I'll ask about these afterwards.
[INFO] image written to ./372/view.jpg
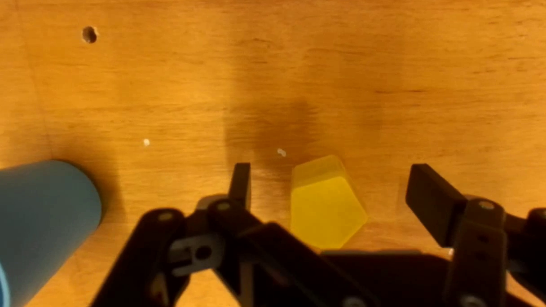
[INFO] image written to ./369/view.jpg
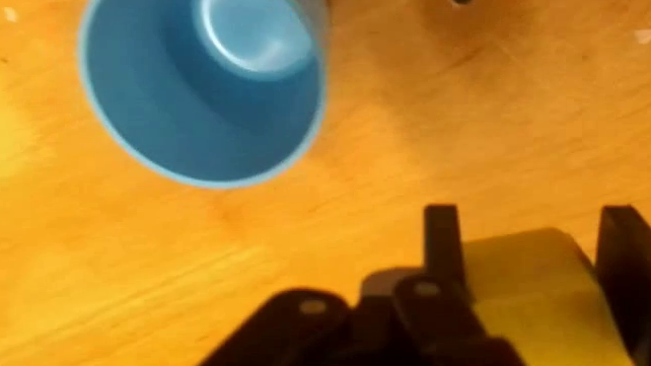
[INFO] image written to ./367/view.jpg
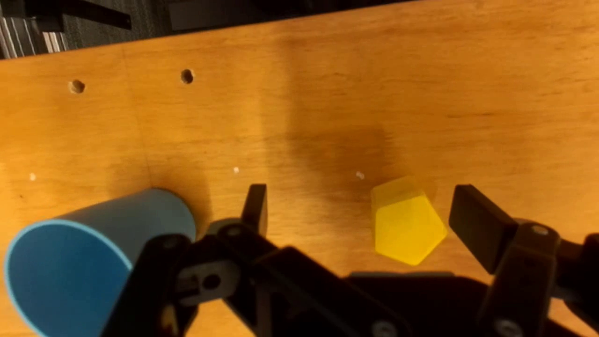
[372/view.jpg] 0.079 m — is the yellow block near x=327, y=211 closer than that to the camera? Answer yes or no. No.
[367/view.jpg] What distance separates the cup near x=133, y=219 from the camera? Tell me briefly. Around 0.19 m.
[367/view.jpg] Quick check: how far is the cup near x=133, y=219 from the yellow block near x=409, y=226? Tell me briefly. approx 0.14 m
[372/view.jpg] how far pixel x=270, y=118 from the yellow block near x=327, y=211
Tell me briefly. They're about 0.07 m apart.
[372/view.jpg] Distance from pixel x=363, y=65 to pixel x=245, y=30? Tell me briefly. roughly 0.06 m
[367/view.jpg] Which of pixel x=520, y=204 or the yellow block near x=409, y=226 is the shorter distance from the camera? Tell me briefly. The yellow block near x=409, y=226 is closest.
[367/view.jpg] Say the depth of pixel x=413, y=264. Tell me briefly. Looks like 0.17 m.
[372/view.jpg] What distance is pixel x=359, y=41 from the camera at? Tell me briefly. About 0.17 m from the camera.
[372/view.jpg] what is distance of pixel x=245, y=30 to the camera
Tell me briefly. Maybe 0.17 m.
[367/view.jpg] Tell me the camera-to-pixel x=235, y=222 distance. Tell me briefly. It's roughly 0.12 m from the lens.
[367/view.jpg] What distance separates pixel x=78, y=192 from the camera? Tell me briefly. It's roughly 0.25 m from the lens.
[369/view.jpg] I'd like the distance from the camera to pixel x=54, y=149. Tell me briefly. It's 0.34 m away.
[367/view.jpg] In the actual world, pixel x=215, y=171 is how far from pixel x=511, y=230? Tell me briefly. They're about 0.17 m apart.
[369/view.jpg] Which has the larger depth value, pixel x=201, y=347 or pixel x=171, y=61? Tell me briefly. Pixel x=201, y=347 is the more distant one.
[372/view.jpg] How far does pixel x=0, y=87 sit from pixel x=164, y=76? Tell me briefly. Straight line: 0.10 m.
